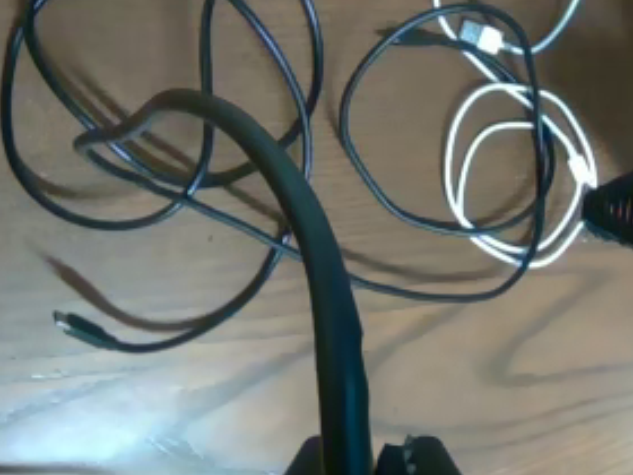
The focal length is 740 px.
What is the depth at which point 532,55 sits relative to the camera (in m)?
0.442

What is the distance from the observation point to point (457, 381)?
42.5 cm

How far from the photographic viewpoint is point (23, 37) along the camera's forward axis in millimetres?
338

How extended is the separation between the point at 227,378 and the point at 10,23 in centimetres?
19.5

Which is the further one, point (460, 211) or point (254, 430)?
point (460, 211)

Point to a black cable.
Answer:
(328, 320)

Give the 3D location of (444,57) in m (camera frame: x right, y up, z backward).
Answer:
(0.075, 0.105, -0.422)

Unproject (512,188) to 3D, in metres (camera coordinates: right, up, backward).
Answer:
(0.120, 0.030, -0.440)

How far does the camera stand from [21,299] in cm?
34.0

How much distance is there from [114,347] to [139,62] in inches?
5.36

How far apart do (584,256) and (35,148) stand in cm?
32.6

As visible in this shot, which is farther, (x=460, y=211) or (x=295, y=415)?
(x=460, y=211)

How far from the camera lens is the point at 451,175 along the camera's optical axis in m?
0.424

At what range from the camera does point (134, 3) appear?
358mm

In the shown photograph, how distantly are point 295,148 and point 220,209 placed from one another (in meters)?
0.051

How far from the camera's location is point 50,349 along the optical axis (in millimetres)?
345

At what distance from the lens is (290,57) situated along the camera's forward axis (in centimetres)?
38.8

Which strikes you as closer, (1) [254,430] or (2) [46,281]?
(2) [46,281]
